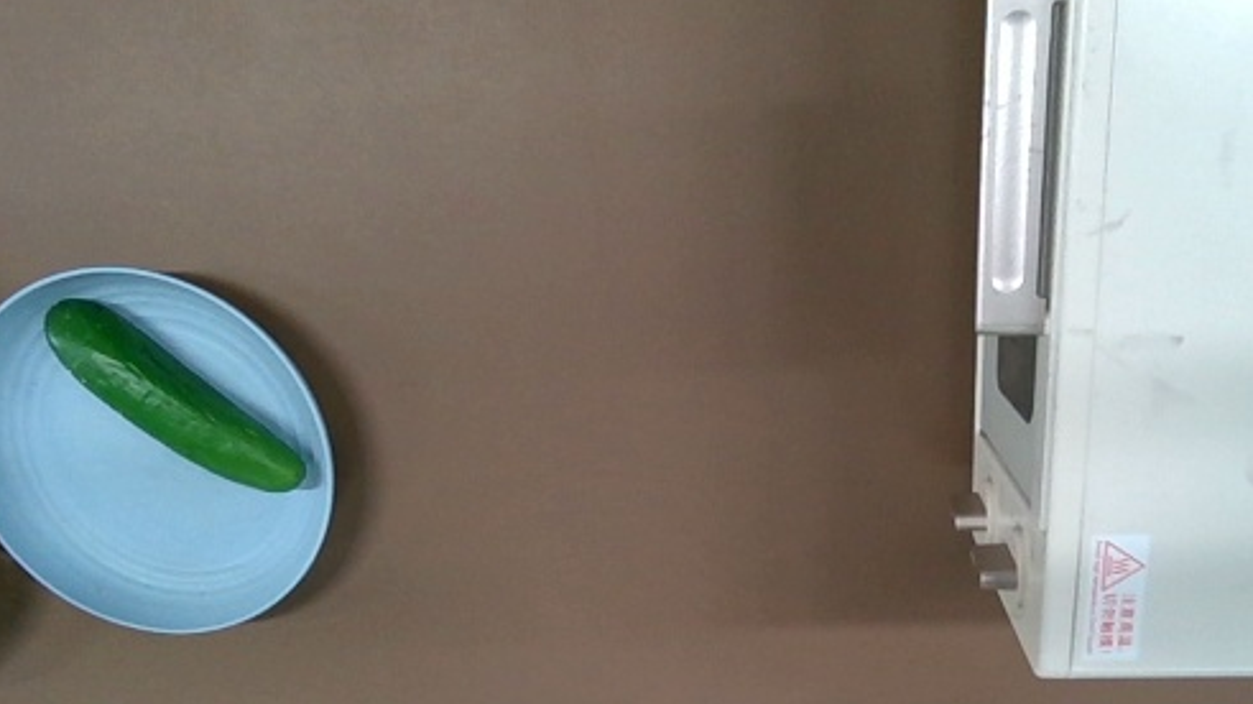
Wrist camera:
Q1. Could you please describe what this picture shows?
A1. The picture shows a green cucumber in a light blue round dish on a brown surface, with a white oven-like appliance on the right.

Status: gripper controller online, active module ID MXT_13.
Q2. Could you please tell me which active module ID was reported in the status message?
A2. The reported active module ID is MXT_13.

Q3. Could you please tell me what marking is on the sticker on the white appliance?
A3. The sticker has a red warning triangle with red writing beside it.

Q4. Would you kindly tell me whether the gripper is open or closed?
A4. I can't tell, because no gripper fingers are clearly visible in this photo.

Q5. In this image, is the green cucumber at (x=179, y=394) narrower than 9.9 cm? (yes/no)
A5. yes

